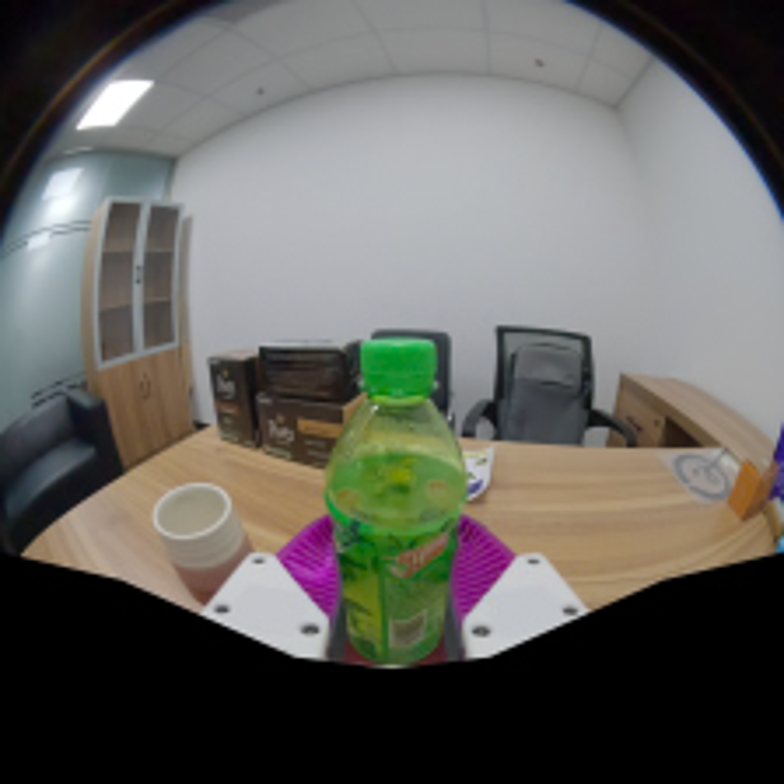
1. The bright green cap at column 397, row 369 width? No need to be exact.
Approximately 0.02 m
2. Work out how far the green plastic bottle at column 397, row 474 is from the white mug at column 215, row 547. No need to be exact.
Approximately 0.19 m
